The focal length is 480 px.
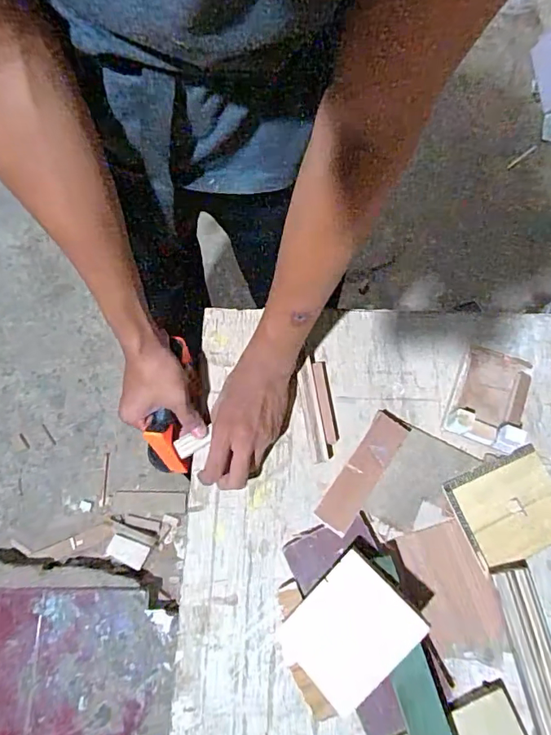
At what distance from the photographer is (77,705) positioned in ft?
3.200

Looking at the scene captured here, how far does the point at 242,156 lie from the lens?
44.5 centimetres

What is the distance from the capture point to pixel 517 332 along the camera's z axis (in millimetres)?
610

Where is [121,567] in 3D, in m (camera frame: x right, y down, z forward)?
(-0.367, 0.478, 1.140)

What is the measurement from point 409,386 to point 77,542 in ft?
3.126

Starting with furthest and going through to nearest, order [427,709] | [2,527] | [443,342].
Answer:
[2,527]
[443,342]
[427,709]

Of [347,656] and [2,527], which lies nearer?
[347,656]

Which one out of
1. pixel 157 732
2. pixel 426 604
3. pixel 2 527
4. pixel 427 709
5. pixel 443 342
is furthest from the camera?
pixel 2 527

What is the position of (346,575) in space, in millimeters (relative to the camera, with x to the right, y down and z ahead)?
(68, 202, 462)

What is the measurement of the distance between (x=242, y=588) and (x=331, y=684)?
4.81 inches

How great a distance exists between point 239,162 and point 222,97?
0.252ft

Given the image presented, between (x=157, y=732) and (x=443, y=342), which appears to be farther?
(x=157, y=732)

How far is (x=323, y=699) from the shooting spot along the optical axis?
45.4 centimetres

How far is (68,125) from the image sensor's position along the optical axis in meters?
0.337

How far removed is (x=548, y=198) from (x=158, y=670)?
5.836 ft

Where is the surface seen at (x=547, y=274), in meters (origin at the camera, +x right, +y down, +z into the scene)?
(0.850, -0.292, 1.492)

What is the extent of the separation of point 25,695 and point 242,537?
2.675 ft

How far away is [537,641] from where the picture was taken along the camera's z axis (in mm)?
471

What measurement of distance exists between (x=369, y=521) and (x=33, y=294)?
4.026 feet

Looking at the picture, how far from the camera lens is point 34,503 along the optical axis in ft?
3.929

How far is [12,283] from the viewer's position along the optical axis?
1.383 metres

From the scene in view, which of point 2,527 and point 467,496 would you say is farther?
point 2,527

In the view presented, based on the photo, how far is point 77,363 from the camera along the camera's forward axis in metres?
1.317
